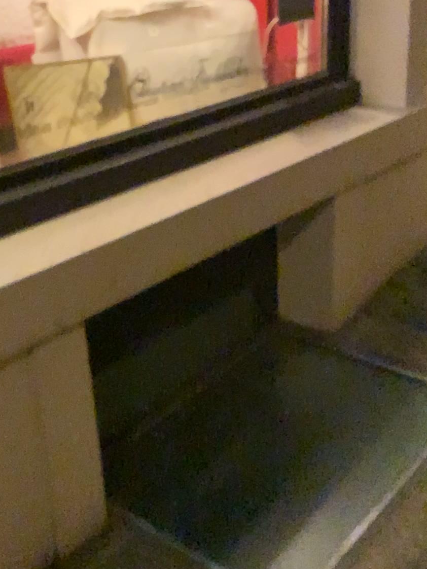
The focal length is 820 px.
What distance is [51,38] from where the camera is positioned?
249 cm

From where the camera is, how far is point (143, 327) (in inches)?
86.7

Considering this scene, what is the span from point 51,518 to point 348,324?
1243 millimetres

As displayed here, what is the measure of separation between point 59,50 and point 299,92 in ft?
2.42

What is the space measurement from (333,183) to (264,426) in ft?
2.32

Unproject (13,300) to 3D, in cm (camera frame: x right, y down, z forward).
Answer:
(-37, 3, 149)

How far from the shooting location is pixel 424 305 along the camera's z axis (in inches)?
107

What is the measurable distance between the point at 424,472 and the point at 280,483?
350 mm

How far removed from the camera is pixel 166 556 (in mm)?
1821

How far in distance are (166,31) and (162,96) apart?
0.63 feet

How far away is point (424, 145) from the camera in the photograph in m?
2.85

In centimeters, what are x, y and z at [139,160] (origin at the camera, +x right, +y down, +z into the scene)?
(-18, -30, 201)

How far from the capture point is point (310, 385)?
93.9 inches

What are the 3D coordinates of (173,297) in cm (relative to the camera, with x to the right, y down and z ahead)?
(-11, 4, 225)

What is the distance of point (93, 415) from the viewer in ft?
6.95

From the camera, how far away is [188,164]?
6.95 ft

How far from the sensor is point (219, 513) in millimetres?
1928
